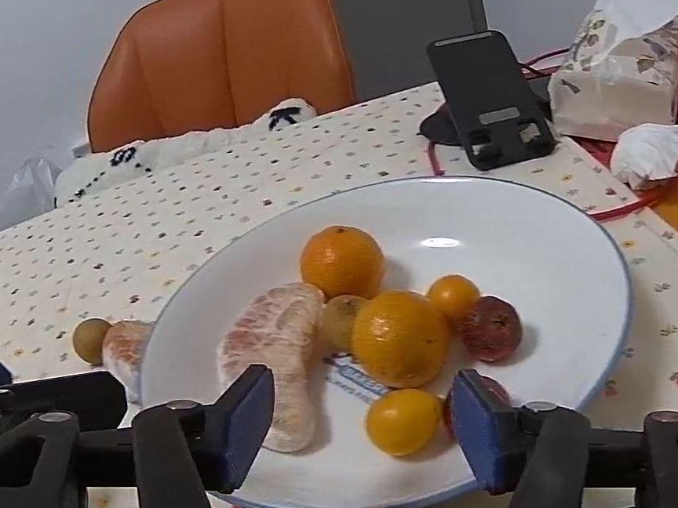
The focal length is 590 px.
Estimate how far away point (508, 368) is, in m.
0.23
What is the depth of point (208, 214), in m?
0.45
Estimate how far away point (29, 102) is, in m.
1.61
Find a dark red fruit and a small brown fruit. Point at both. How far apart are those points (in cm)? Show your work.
Dark red fruit: pixel (493, 324), depth ≈ 22.6 cm
Small brown fruit: pixel (88, 339), depth ≈ 30.3 cm
Gap in the image plane ≈ 20.8 cm
Depth gap = 30.3 - 22.6 = 7.7 cm
Total distance = √(gap in the image plane² + depth gap²) = √(20.8² + 7.7²) = 22.2 cm
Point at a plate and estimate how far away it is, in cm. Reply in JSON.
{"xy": [528, 247], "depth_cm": 26.9}
